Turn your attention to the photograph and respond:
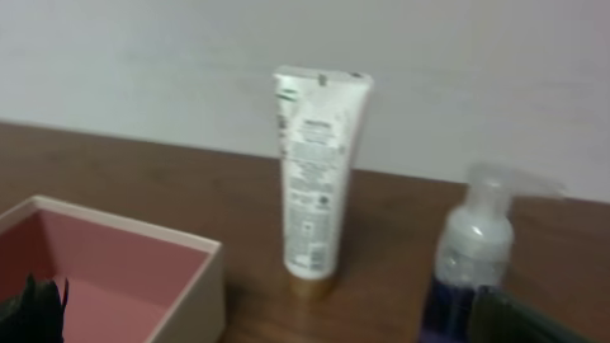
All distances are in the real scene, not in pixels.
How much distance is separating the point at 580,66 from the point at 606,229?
19.7 centimetres

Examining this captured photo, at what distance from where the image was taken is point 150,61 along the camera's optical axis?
24.61 inches

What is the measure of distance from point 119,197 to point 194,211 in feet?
0.357

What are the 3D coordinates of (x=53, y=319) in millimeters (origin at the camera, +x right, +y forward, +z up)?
(-56, 86, -33)

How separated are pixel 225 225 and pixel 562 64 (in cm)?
44.4

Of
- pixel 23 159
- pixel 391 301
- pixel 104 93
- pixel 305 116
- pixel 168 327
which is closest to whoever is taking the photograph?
pixel 168 327

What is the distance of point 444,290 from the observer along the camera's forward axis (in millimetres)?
293

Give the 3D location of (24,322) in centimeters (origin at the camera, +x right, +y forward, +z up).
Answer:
(-5.5, 7.6, -3.0)

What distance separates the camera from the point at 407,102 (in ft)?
1.877

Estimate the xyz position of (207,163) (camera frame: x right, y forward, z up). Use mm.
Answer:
(-151, 624, 13)

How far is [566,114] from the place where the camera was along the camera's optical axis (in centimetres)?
54.1

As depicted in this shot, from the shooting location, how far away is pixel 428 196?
0.574 metres

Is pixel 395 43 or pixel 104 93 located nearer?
pixel 395 43

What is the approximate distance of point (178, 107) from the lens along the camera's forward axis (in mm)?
651

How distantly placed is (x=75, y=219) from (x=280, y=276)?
0.201 metres

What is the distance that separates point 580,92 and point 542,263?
219 millimetres

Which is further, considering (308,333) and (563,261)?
(563,261)

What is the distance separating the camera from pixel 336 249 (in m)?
0.378

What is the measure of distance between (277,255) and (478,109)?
32.8 centimetres

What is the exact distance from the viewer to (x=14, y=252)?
33.1 cm

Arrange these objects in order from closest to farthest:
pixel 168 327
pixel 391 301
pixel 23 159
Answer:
pixel 168 327
pixel 391 301
pixel 23 159

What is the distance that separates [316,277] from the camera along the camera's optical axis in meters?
0.378

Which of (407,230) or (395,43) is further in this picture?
(395,43)
